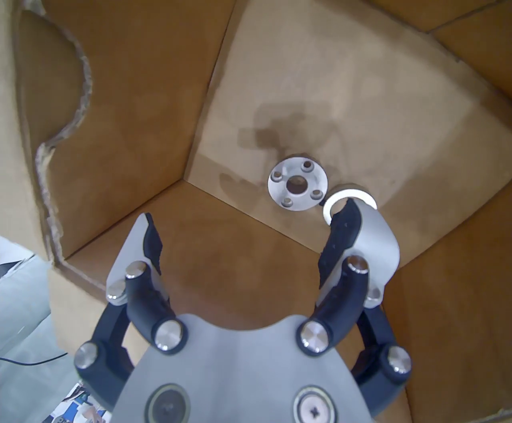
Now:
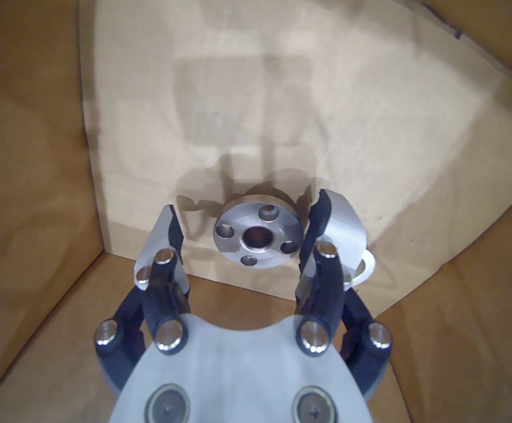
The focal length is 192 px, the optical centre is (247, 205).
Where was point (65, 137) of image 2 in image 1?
[201, 83]
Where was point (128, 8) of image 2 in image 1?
[264, 15]
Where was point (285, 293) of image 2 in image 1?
[308, 242]
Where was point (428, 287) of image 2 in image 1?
[426, 256]
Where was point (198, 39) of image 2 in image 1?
[300, 40]
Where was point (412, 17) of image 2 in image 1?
[428, 46]
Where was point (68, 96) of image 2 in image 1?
[211, 58]
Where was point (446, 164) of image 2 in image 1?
[445, 146]
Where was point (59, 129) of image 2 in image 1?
[201, 76]
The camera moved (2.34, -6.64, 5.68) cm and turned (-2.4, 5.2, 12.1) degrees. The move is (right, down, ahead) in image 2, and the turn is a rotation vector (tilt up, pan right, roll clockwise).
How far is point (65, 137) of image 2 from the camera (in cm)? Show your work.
Match in image 1: (201, 83)
Lens distortion: too large to triangulate
Depth ≈ 10.3 cm
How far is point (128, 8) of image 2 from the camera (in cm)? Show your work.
Match in image 1: (264, 15)
Lens distortion: too large to triangulate
Depth ≈ 8.0 cm
